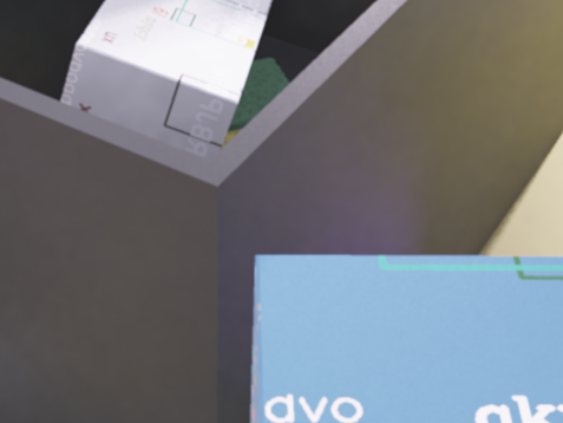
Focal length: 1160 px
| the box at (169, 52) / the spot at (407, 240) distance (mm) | 124 |
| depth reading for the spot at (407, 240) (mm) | 481 |
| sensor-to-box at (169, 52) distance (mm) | 455 |
